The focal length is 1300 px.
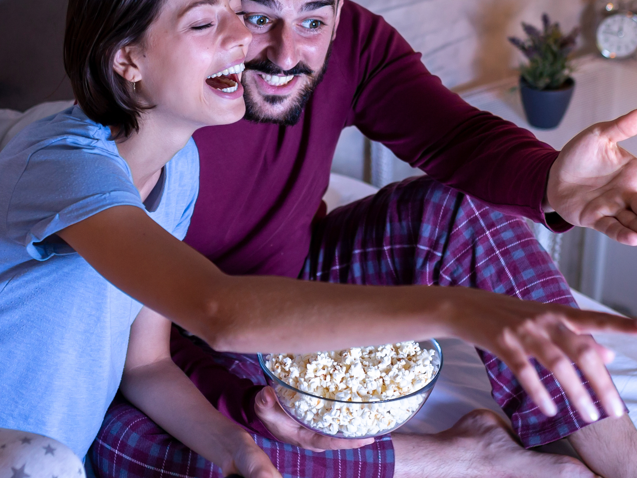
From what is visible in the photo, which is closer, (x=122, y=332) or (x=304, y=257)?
(x=122, y=332)

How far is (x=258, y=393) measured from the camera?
161 cm

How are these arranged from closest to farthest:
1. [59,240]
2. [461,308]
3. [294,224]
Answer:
[461,308] < [59,240] < [294,224]

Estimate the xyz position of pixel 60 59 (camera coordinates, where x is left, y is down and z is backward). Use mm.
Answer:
(422, -294, -2091)

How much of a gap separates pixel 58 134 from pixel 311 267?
2.00ft

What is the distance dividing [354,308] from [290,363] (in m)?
0.31

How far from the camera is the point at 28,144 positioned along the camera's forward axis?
1378mm

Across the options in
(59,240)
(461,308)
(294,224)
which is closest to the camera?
(461,308)

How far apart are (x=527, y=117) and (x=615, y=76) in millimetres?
396

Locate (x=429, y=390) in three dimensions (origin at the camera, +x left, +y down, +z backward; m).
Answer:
(-0.12, 0.17, -1.49)

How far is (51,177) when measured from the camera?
4.32 feet

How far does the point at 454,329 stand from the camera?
1.11 metres

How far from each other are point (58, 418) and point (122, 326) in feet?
0.42

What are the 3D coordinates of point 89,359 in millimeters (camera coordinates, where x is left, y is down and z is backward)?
(261, 137, -1462)

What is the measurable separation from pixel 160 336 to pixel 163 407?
102mm

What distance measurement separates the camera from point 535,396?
1084 mm

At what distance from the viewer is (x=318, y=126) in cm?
188

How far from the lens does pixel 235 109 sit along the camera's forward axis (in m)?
1.44

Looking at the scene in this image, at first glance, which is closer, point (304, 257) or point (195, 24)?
point (195, 24)

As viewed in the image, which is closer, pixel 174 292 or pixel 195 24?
pixel 174 292

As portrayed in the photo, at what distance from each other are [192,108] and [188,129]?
0.06 meters

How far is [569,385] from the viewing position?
3.41ft

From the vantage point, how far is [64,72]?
2.10 metres
